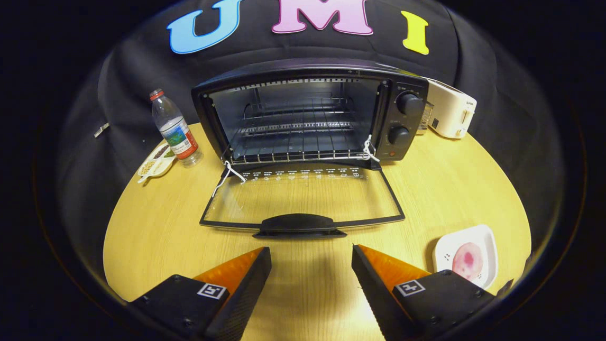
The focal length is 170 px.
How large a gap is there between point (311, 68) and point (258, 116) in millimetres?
265

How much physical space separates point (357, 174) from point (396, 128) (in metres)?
0.114

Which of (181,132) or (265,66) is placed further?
(181,132)

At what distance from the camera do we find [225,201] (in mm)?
274

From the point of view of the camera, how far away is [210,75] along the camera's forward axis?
1.560 feet

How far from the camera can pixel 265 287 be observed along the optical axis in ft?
0.555

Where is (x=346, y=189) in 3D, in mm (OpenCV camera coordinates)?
(70, 35, 274)

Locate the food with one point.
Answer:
(466, 261)

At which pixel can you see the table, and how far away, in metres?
[445, 192], 0.245 metres

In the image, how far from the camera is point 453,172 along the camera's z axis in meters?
0.278

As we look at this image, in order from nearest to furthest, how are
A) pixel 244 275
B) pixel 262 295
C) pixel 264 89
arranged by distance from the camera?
pixel 244 275, pixel 262 295, pixel 264 89

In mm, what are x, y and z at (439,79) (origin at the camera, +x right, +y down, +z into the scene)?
(654, -529, 523)

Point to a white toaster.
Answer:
[453, 113]

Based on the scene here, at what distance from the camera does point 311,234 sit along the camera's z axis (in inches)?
7.84

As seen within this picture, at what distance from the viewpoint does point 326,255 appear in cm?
20.0

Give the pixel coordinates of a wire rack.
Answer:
(297, 134)

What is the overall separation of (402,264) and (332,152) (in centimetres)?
21.5

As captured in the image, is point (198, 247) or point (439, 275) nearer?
point (439, 275)

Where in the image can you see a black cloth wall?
(128, 76)

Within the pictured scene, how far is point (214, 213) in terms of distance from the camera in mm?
257

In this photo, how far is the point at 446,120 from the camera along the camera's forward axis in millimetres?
329

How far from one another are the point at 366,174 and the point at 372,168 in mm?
27

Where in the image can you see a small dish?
(155,163)
